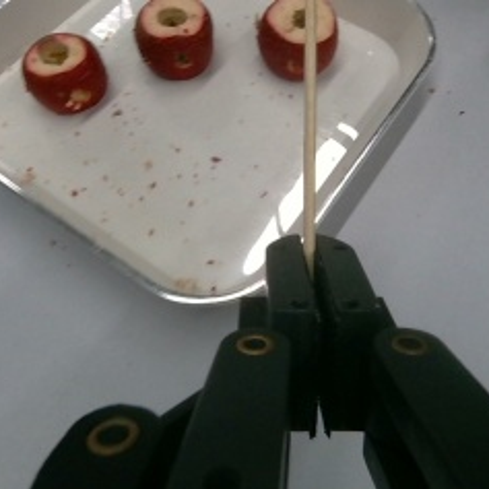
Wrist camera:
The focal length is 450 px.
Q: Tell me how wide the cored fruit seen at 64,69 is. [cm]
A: In reality, the cored fruit seen at 64,69 is 2.7 centimetres wide.
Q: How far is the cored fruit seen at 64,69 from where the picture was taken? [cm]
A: The distance from the camera to the cored fruit seen at 64,69 is 15.6 centimetres.
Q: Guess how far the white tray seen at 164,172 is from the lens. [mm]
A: In this image, the depth of the white tray seen at 164,172 is roughly 161 millimetres.
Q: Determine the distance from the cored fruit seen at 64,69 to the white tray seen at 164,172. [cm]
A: Measured point to point, the cored fruit seen at 64,69 and the white tray seen at 164,172 are 4.9 centimetres apart.
